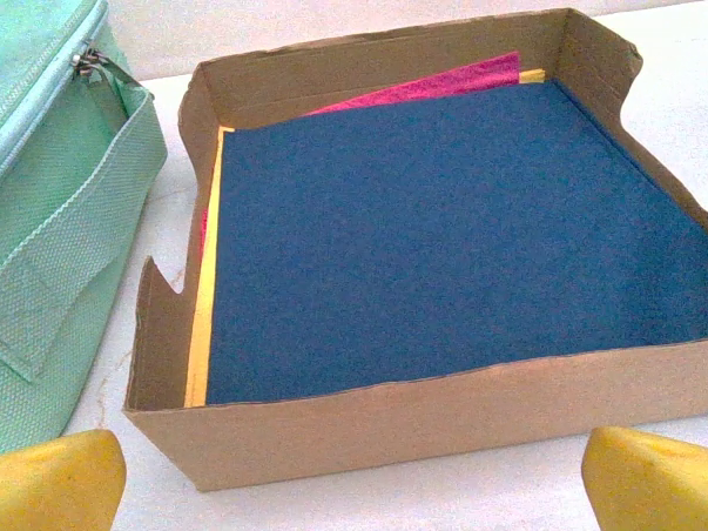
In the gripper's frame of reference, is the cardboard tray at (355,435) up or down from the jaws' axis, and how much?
2 cm down

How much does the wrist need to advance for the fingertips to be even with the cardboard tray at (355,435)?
~3 cm

